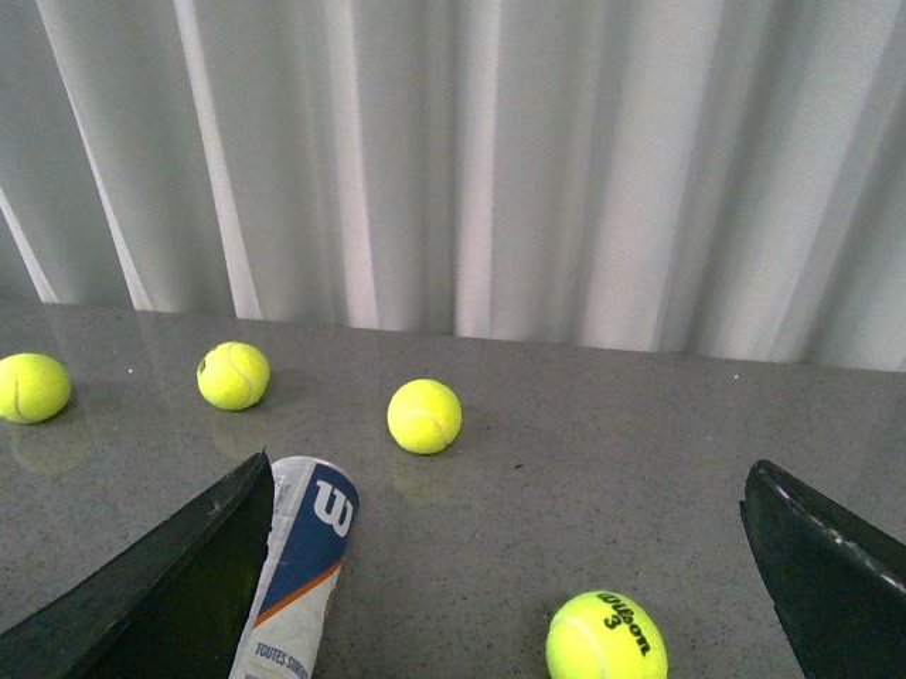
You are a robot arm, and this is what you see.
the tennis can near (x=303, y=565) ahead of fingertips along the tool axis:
15.0 cm.
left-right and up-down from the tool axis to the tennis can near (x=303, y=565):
Left: 9.9 cm / down: 21.3 cm.
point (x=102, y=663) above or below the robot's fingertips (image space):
Below.
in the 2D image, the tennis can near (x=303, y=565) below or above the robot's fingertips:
Below.
